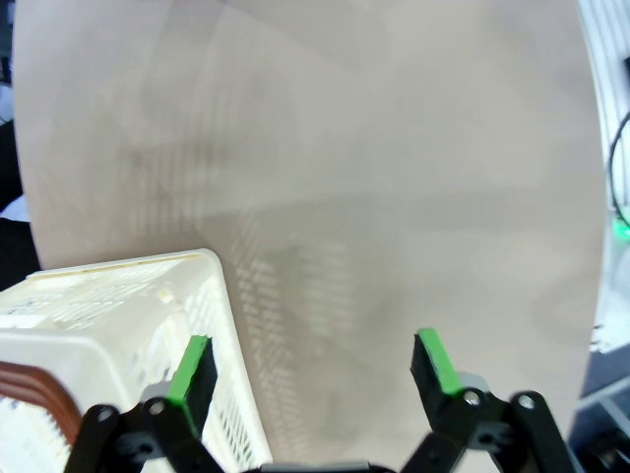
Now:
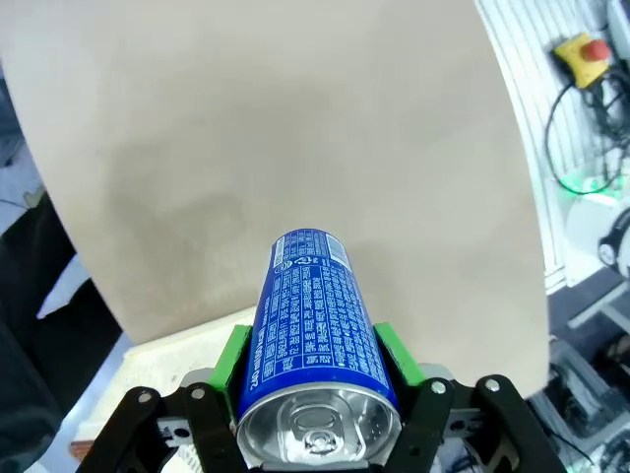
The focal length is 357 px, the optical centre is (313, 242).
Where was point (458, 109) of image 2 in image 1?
[525, 50]
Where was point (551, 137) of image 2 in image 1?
[616, 157]
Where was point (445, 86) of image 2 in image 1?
[511, 17]
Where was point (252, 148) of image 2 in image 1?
[243, 30]
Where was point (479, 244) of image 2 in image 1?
[527, 245]
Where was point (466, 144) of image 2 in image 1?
[530, 96]
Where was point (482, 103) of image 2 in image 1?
[556, 54]
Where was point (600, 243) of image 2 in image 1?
out of view
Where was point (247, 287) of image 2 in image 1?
[186, 221]
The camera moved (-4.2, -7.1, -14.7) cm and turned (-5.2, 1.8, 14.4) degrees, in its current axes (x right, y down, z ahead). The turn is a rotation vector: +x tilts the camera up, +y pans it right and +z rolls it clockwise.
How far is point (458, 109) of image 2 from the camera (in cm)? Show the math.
Match in image 1: (525, 50)
Lens distortion: too large to triangulate
Estimated depth ~ 37.1 cm
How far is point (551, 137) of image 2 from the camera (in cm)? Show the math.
Match in image 1: (616, 157)
Lens distortion: too large to triangulate
Estimated depth ~ 50.8 cm
